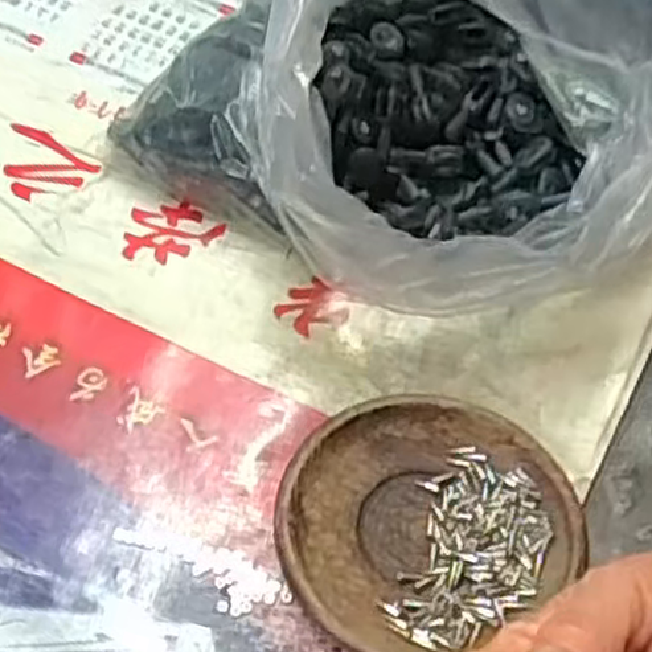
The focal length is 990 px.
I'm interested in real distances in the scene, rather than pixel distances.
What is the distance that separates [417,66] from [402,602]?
0.252 m

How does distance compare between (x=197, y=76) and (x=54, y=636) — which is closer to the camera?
(x=54, y=636)

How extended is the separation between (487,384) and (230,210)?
5.74 inches

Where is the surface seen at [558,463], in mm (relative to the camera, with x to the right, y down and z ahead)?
(94, 57, 416)

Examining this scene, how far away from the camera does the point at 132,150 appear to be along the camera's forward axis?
1.584 feet

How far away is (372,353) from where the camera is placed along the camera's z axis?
0.448 metres

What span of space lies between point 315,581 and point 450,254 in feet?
0.462

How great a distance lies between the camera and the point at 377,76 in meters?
0.479

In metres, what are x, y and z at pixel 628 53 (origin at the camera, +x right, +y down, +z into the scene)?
(0.133, -0.121, 0.468)

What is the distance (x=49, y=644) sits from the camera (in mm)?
374

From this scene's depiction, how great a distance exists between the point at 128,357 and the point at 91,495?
0.067 m

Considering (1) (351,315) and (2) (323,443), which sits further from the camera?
(1) (351,315)

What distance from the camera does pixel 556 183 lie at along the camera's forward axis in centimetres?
47.4

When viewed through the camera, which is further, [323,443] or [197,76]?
[197,76]

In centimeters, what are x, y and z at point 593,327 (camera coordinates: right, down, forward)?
(11.8, 0.1, 46.1)

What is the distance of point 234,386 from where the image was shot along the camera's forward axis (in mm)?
435

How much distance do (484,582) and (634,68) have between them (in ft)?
0.795

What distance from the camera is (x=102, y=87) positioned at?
52.8cm

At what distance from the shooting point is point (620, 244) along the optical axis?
429 millimetres

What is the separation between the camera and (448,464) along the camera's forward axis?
41.3 centimetres

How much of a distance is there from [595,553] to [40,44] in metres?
0.386
